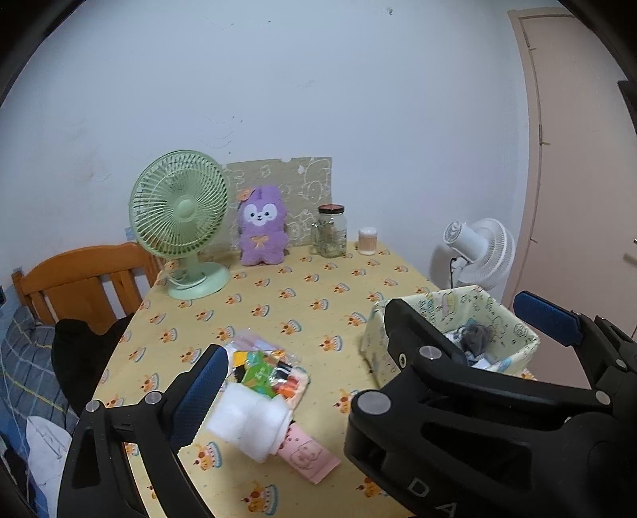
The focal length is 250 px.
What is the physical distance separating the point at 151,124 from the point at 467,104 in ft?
3.738

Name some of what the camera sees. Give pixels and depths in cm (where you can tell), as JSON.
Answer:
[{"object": "rolled white cloth", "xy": [249, 420], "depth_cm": 22.7}, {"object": "small pale cup", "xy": [367, 240], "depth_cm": 70.0}, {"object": "yellow patterned cloth", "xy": [295, 303], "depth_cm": 49.7}, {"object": "green desk fan", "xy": [179, 219], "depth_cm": 39.3}, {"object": "glass jar", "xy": [329, 231]}, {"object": "pink cloth", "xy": [309, 456], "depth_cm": 21.0}]

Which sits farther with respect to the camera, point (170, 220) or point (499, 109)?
point (499, 109)

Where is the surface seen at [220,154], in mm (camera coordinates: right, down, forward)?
(-289, -356, 600)

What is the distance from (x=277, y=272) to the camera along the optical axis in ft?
2.035

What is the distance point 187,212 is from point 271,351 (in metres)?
0.297

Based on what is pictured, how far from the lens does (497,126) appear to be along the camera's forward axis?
2.403 ft

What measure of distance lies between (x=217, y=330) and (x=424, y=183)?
0.812m

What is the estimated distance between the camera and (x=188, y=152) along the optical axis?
0.366m

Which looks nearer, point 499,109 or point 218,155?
point 218,155

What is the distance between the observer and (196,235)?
44.0 centimetres

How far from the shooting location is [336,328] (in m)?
0.424

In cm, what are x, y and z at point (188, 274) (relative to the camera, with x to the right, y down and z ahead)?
(-33.2, -1.1, 55.1)

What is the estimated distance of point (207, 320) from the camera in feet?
1.454

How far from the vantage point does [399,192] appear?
78.8 cm

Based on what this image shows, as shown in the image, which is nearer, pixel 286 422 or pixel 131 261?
pixel 286 422

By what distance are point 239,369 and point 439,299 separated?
298mm

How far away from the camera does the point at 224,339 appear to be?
39.7cm
